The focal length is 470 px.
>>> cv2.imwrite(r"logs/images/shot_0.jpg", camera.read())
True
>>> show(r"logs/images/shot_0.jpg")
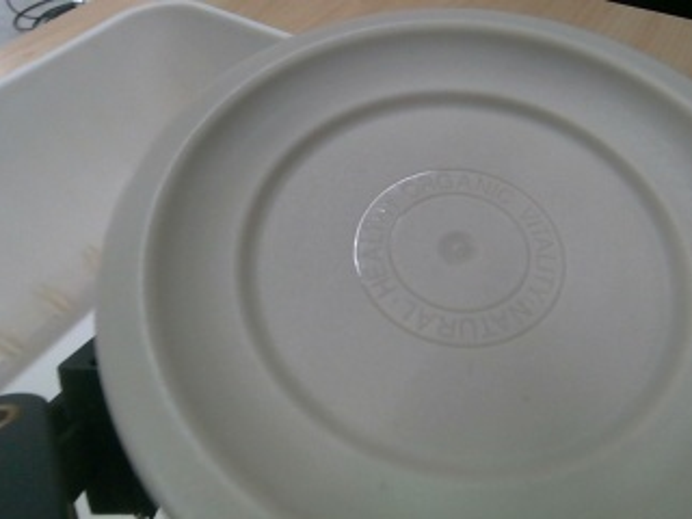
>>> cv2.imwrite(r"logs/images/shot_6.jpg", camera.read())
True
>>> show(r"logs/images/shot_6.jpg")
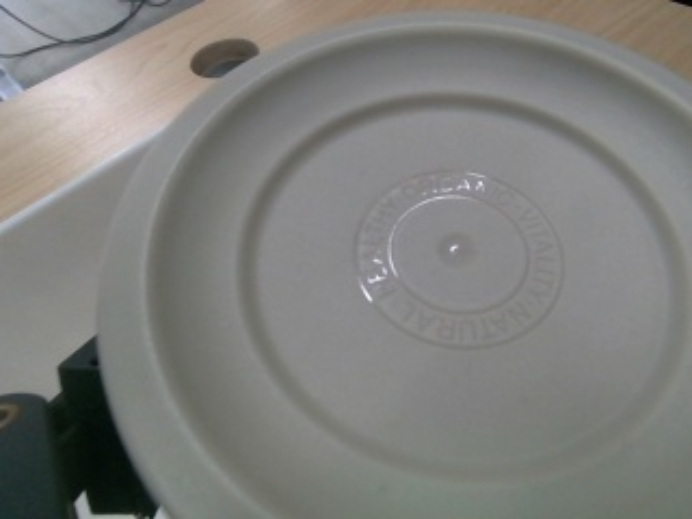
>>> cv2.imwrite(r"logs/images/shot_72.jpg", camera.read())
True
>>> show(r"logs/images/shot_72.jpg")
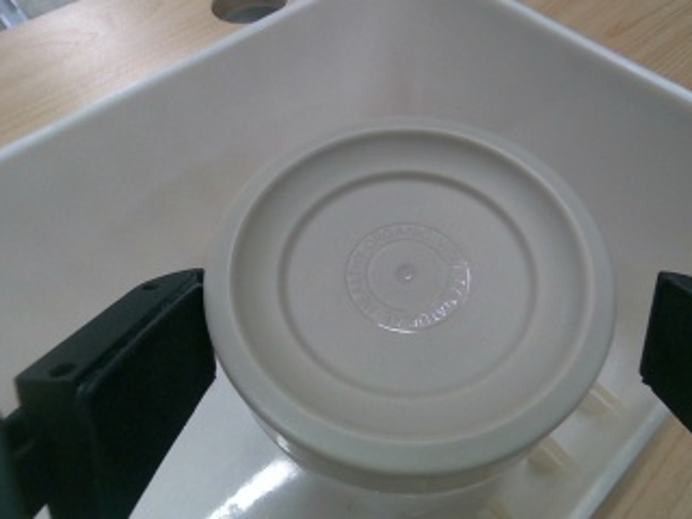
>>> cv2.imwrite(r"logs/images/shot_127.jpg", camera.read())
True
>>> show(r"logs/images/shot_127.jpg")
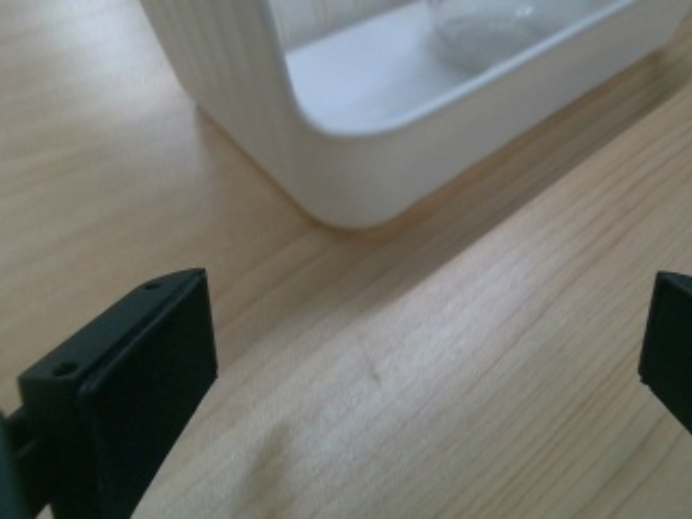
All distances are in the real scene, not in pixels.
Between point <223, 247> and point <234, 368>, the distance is 46 mm.
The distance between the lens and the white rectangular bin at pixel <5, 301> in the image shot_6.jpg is 144 mm.
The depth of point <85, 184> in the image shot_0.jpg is 210 mm.
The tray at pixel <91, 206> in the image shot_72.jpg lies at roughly 136 mm from the camera.
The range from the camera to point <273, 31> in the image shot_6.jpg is 359 mm.
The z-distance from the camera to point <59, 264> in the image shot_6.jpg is 150 mm.
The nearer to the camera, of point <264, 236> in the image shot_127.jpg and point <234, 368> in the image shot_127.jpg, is point <234, 368> in the image shot_127.jpg.
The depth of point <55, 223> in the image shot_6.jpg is 143 mm.
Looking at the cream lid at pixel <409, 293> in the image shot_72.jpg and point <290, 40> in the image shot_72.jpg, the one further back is point <290, 40> in the image shot_72.jpg.
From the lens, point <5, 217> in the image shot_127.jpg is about 184 mm away.
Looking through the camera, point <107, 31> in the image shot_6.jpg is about 1619 mm away.
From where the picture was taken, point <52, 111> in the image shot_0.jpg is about 190 mm away.
